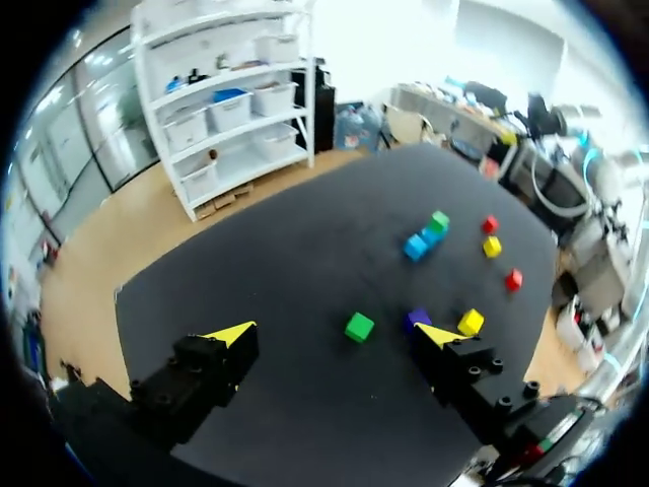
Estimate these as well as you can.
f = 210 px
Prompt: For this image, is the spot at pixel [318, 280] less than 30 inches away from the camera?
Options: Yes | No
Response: Yes

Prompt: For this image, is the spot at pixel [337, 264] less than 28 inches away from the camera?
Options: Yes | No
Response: Yes

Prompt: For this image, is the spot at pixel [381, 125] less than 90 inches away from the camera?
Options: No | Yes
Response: Yes

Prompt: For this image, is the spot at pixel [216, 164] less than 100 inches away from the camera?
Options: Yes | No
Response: Yes

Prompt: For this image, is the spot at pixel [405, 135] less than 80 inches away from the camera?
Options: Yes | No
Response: Yes

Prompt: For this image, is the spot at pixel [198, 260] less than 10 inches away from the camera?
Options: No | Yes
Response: No

